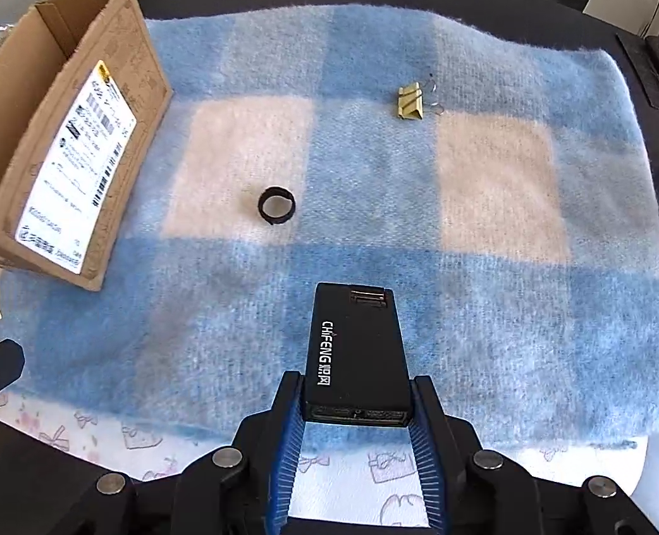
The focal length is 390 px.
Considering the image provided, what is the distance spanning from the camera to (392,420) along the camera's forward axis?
4.36 inches

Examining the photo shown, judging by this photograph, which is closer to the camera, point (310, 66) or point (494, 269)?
point (494, 269)

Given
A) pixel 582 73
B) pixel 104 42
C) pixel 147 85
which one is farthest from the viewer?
pixel 582 73

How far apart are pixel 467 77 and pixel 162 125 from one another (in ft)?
0.880

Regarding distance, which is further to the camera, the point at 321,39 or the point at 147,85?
the point at 321,39

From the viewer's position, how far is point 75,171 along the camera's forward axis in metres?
0.208

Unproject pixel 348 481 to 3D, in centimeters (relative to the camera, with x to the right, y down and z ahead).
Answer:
(1.1, 14.8, 24.2)

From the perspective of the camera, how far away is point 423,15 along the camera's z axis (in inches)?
12.61

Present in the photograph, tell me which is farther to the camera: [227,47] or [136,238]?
[227,47]

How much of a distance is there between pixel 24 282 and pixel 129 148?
148 millimetres

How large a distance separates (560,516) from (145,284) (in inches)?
10.88

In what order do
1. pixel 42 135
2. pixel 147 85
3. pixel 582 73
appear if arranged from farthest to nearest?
pixel 582 73
pixel 147 85
pixel 42 135

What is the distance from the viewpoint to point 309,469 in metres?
0.245

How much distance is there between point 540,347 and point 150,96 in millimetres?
356

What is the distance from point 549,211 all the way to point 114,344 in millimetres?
339

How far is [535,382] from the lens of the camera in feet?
0.742

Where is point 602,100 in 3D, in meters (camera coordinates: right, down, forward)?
(0.259, -0.166, 0.284)

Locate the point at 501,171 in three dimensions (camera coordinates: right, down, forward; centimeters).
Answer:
(13.3, -7.7, 27.6)

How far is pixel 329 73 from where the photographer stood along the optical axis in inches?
12.20

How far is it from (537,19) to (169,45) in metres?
0.433

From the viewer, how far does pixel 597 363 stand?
0.747 ft

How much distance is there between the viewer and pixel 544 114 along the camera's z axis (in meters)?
0.285

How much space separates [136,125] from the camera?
27.1cm
